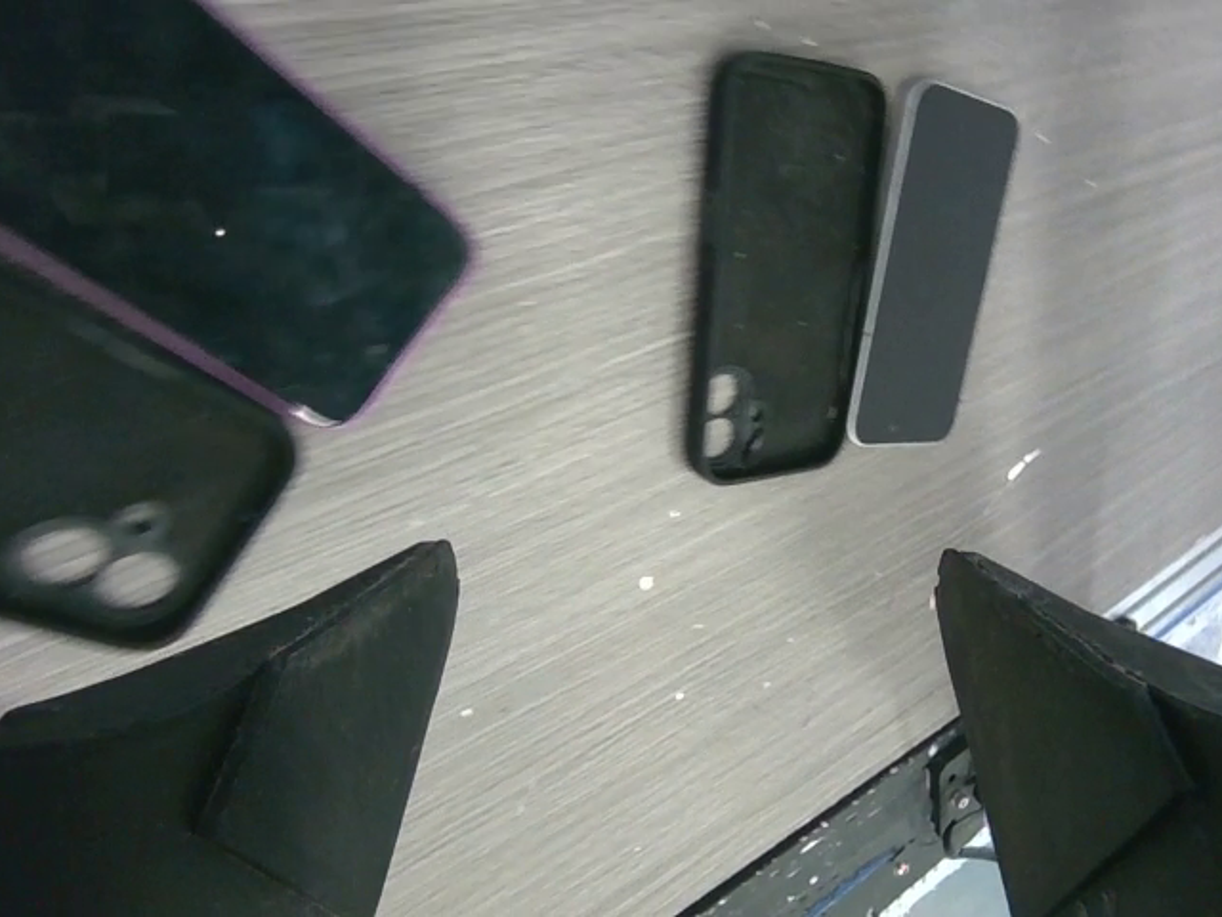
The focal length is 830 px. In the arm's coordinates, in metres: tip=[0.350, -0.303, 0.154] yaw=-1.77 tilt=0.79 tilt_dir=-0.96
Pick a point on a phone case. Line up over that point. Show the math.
Phone case: pixel (795, 109)
Spot straight below the gripper: (444, 399)
Offset right in the image ~ 0.129 m
Offset up in the image ~ 0.088 m
Image right, in the arm's axes = (cos(yaw), sin(yaw)) = (cos(-1.77), sin(-1.77)) = (-0.198, -0.980)
Image up, in the arm's axes = (-sin(yaw), cos(yaw)) = (0.980, -0.198)
Move = offset right * image right + offset up * image up = 0.129 * (-0.198, -0.980) + 0.088 * (0.980, -0.198) = (0.061, -0.144) m
Goal = tip + move = (0.350, -0.303) + (0.061, -0.144) = (0.411, -0.447) m
Length of the move = sqrt(0.061**2 + (-0.144)**2) = 0.156 m
Lined up to begin with (within 0.02 m)? 0.156 >= 0.02, so no
